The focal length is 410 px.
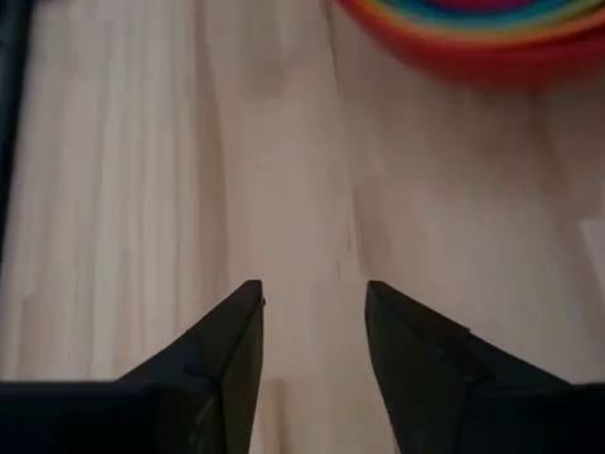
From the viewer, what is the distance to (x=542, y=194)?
0.893ft

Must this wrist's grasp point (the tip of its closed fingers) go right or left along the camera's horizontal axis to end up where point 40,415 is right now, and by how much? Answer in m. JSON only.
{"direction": "left", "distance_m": 0.028}

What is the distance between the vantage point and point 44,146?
0.441 metres

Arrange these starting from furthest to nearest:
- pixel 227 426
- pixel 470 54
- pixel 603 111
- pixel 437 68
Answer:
pixel 603 111 → pixel 437 68 → pixel 470 54 → pixel 227 426

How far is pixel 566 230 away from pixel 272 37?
11.23 inches

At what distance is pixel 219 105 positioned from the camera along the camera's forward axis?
1.234ft

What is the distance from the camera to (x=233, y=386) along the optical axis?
65 mm

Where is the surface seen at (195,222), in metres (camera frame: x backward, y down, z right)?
(-0.355, -0.004, -0.094)

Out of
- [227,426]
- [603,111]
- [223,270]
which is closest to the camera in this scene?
[227,426]

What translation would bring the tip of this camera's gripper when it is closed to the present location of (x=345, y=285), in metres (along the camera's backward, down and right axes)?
(-0.191, 0.023, 0.026)

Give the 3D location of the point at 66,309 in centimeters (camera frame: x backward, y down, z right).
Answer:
(-37.9, 7.9, -22.6)

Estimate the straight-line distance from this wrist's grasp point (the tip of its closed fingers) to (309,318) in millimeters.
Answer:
200

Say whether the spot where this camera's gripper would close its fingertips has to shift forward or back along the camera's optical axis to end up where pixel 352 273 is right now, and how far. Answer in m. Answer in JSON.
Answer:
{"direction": "forward", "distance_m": 0.192}

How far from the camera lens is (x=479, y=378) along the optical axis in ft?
0.198

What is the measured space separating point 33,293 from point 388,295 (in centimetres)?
42.2

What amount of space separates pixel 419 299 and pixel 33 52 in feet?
1.744

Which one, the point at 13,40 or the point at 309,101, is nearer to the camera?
the point at 309,101

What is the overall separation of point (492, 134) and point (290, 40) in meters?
0.192

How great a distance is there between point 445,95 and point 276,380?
0.247 metres

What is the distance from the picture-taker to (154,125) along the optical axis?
397 mm

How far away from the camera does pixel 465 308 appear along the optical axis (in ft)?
0.889

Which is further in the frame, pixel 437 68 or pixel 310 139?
pixel 310 139

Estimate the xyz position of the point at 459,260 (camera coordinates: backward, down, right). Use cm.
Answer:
(-27.9, 2.3, 10.6)

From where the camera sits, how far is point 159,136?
39.2 cm

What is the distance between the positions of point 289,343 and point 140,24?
374 millimetres

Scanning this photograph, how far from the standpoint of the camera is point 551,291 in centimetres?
25.8

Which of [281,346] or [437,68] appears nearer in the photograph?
[437,68]
